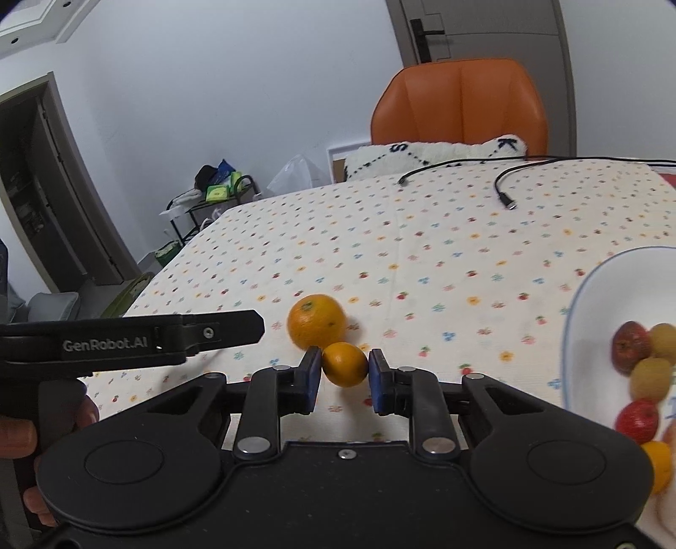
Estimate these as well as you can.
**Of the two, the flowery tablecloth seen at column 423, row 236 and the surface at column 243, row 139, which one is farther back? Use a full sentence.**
Of the flowery tablecloth seen at column 423, row 236 and the surface at column 243, row 139, the one farther from the camera is the surface at column 243, row 139.

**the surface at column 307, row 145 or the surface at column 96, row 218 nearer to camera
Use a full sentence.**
In the depth comparison of the surface at column 307, row 145 and the surface at column 96, row 218, the closer one is the surface at column 307, row 145.

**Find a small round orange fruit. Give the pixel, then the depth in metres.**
column 344, row 363, 0.13 m

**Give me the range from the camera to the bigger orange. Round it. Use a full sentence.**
In camera coordinates, the bigger orange has a depth of 0.19 m.

